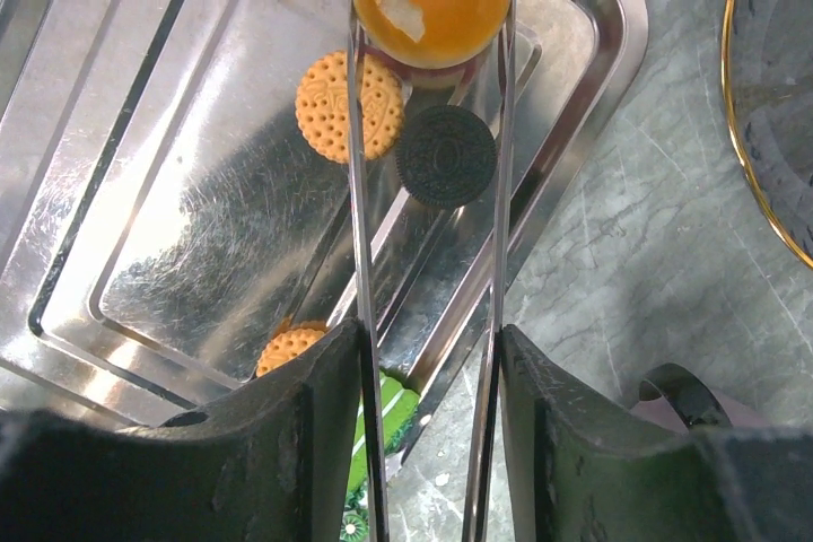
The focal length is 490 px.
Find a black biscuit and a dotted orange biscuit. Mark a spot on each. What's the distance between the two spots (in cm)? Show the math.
Black biscuit: pixel (446, 157), depth ≈ 22.0 cm
Dotted orange biscuit: pixel (326, 113), depth ≈ 21.5 cm
Difference in the image plane ≈ 5.6 cm
Depth difference = 22.0 − 21.5 = 0.5 cm
Total distance = √(difference in the image plane² + depth difference²) = √(5.6² + 0.5²) = 5.6 cm
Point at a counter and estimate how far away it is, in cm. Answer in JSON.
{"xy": [653, 261], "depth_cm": 24.7}
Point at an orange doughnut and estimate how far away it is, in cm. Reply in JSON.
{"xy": [430, 25], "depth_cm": 17.9}
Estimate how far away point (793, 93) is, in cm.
23.4
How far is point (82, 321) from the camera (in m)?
0.238
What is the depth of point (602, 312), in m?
0.250
